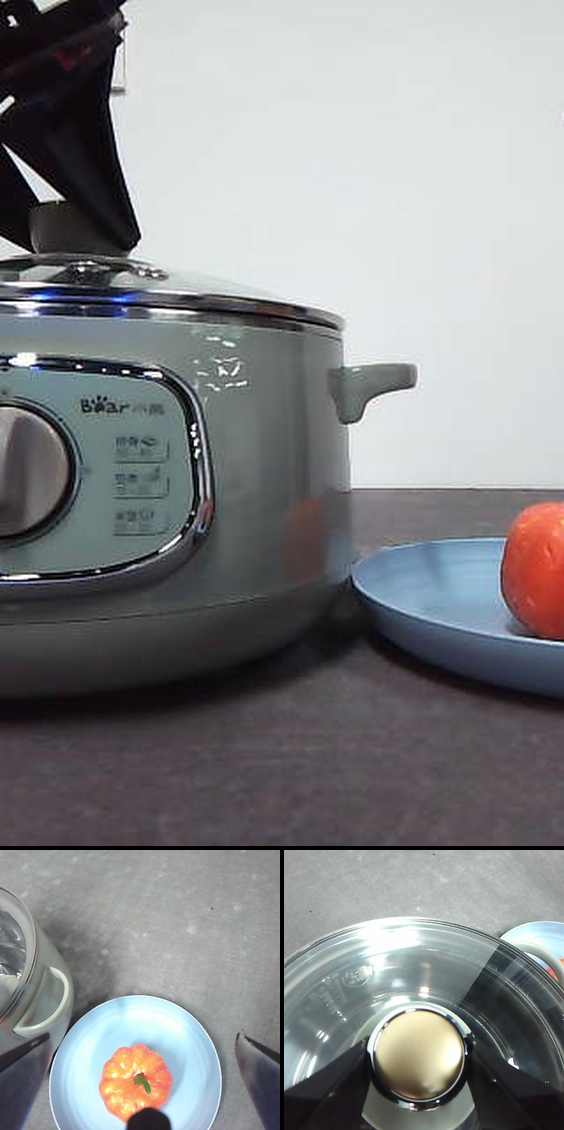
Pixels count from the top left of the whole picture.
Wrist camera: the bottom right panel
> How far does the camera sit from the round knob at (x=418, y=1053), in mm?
113 millimetres.
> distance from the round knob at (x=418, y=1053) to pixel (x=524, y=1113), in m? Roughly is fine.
0.05 metres.
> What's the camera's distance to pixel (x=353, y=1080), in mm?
104 millimetres.
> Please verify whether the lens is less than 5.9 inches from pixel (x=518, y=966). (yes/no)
No.
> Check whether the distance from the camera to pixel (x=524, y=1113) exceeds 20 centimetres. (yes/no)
No.
